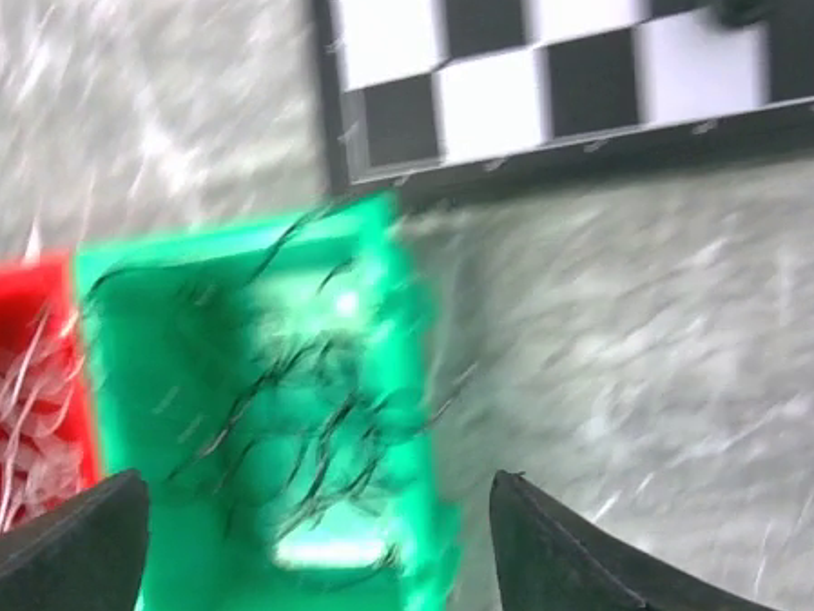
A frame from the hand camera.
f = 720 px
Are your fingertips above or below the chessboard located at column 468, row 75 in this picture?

Below.

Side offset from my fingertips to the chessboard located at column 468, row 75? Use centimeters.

Right 5.0 centimeters.

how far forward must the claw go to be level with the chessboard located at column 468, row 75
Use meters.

Approximately 0.181 meters.

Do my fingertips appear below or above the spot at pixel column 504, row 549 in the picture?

Above.

